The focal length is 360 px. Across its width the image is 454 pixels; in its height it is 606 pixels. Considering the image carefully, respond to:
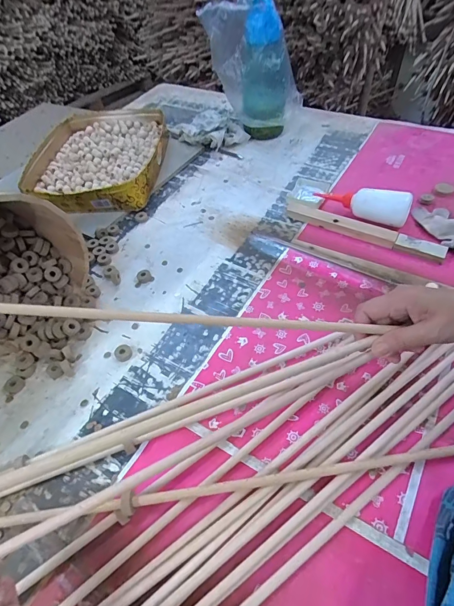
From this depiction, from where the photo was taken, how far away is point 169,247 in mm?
691

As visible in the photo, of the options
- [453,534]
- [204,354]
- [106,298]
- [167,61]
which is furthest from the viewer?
[167,61]

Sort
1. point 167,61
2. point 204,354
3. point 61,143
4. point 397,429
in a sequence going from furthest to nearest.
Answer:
point 167,61 → point 61,143 → point 204,354 → point 397,429

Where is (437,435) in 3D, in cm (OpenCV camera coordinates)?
(25.1, 15.7, 42.6)

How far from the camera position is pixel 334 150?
0.850 metres

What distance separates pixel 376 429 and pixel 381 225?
0.389 meters

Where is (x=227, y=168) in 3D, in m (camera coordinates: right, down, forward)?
(0.002, -0.318, 0.843)

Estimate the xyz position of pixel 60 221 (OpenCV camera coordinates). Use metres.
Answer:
(-0.251, -0.123, 0.538)

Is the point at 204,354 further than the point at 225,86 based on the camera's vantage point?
No

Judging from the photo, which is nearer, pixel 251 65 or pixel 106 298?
pixel 106 298

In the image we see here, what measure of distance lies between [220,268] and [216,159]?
1.223 feet

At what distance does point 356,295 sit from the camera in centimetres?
57.9

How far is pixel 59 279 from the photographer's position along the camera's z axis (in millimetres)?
595

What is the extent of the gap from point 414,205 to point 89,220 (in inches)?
25.88

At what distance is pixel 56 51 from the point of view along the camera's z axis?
6.966ft

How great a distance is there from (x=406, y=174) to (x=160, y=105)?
0.733 meters

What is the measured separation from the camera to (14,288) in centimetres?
56.8

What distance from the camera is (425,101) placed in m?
1.435

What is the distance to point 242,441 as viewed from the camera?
0.448m

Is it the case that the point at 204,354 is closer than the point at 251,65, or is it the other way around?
the point at 204,354

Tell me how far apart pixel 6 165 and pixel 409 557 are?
1.576 meters

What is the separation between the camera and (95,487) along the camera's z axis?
42.9 cm

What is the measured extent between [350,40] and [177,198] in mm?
892
